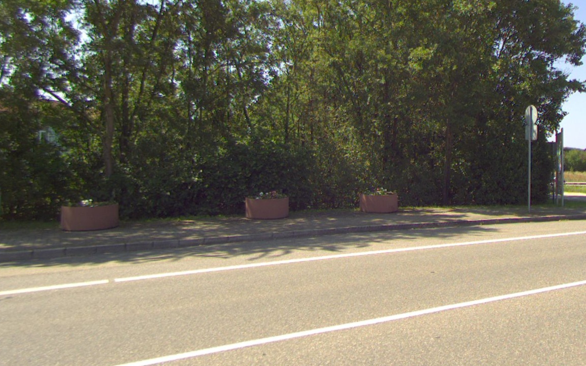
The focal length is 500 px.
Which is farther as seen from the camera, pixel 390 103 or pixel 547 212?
pixel 390 103

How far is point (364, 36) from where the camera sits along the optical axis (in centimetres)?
1776

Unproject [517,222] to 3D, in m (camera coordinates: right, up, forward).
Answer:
(5.72, -1.00, 12.24)

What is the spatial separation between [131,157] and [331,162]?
256 inches

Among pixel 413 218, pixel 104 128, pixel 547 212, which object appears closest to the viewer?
pixel 413 218

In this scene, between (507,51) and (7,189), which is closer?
(7,189)

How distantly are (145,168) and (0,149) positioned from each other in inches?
162

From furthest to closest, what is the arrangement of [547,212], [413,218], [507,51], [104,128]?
[507,51] > [104,128] > [547,212] > [413,218]

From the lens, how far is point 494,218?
44.8ft

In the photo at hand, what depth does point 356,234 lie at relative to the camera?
10860 mm

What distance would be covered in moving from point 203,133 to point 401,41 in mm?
7096

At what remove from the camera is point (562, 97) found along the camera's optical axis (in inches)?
754

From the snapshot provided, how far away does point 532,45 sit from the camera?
1887cm

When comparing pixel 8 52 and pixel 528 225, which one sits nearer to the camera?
pixel 528 225

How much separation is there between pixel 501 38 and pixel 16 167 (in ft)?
58.8

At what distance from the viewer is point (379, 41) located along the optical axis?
51.0 feet

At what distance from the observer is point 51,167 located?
588 inches

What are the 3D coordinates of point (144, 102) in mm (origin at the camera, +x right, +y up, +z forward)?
(-4262, 2275, 14982)

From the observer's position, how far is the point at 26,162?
15030 mm

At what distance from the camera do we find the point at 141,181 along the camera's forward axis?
14.8 m

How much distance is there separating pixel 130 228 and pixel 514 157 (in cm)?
1396

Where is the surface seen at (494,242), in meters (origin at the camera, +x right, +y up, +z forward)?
(3.84, -1.10, 9.25)

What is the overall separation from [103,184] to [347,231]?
7.09 meters
